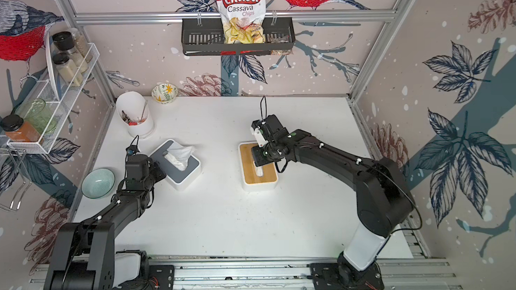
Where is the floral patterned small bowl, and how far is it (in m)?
(163, 93), 1.227 m
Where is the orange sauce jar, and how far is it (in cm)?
(19, 130), 60.5 cm
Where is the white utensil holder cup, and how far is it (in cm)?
(133, 107), 100.9 cm
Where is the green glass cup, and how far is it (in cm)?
(38, 115), 66.3 cm
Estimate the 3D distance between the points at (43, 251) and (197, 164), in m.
0.551
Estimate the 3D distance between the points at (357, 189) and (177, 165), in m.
0.621
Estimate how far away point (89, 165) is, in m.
1.052
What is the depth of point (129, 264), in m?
0.602
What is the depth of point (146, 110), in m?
1.016
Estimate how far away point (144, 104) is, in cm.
101.3
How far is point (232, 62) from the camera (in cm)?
114.8
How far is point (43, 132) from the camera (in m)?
0.643
